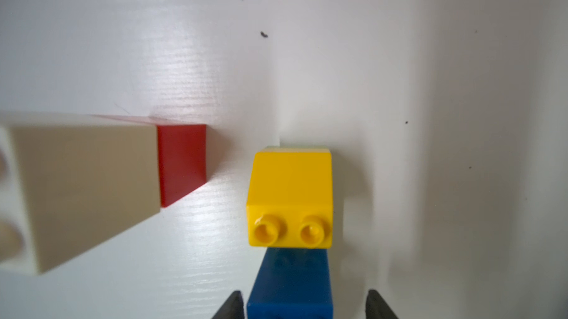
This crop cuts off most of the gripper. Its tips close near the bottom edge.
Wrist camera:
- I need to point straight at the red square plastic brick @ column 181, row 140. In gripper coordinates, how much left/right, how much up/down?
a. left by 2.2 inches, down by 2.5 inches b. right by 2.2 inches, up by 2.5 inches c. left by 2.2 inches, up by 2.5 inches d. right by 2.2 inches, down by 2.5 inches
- c
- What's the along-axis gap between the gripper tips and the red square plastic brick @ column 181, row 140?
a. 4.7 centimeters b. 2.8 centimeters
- b
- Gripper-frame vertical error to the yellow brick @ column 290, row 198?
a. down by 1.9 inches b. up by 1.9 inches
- b
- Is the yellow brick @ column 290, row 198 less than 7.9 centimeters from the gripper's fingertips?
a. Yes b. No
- a
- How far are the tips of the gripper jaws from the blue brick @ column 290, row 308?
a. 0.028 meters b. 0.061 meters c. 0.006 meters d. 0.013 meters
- a
